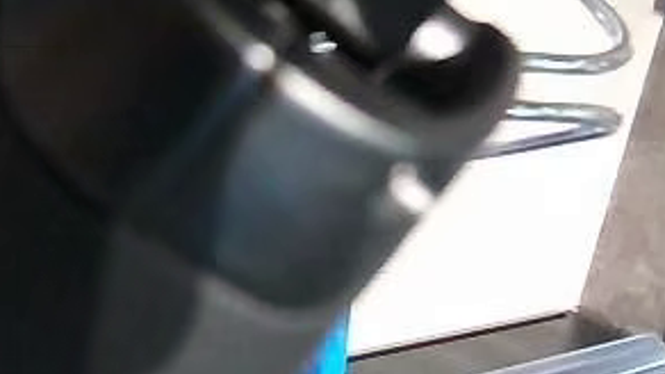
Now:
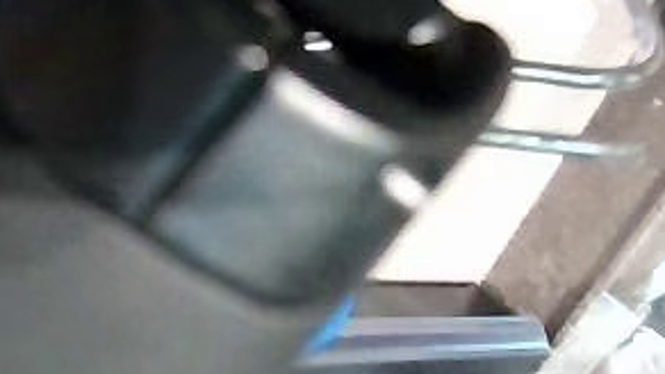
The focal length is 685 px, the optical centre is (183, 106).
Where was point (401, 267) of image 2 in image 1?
[491, 312]
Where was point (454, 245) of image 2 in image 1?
[538, 274]
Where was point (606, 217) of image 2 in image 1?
out of view
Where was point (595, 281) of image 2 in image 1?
out of view
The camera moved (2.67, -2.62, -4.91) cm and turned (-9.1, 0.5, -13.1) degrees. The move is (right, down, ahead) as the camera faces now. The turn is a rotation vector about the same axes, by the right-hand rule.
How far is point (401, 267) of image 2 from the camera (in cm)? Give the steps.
Match in image 1: (491, 312)
Lens distortion: small
Corrected for the turn = (491, 312) rotated by (9.1, -0.5, 13.1) degrees = (431, 258)
Parallax in x = 431 - 401 = 30 px
Pixels from centre = 431 - 183 = 248 px
Depth = (focal length * move right - pixels from centre * move ahead) / parallax = (685 * 2.67 - 248 * (-4.91)) / 30 = (1828.95 - (-1217.68)) / 30 = 3046.63 / 30 = 101.6 cm
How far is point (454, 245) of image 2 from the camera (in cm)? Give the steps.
Match in image 1: (538, 274)
Lens distortion: small
Corrected for the turn = (538, 274) rotated by (9.1, -0.5, 13.1) degrees = (485, 234)
Parallax in x = 485 - 454 = 31 px
Pixels from centre = 485 - 183 = 302 px
Depth = (focal length * move right - pixels from centre * move ahead) / parallax = (685 * 2.67 - 302 * (-4.91)) / 31 = (1828.95 - (-1482.82)) / 31 = 3311.77 / 31 = 106.8 cm
